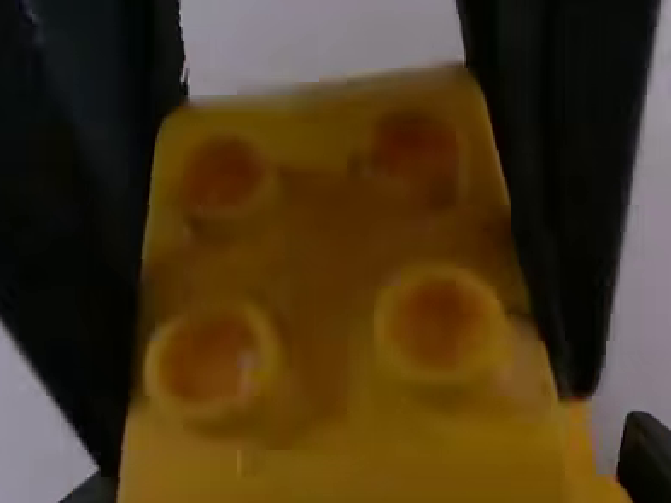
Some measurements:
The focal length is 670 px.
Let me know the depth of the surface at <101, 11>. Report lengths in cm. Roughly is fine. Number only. 6
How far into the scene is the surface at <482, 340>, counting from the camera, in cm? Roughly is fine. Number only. 5
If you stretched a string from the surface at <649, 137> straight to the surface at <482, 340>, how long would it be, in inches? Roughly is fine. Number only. 4
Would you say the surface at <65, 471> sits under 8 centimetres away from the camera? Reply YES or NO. NO.
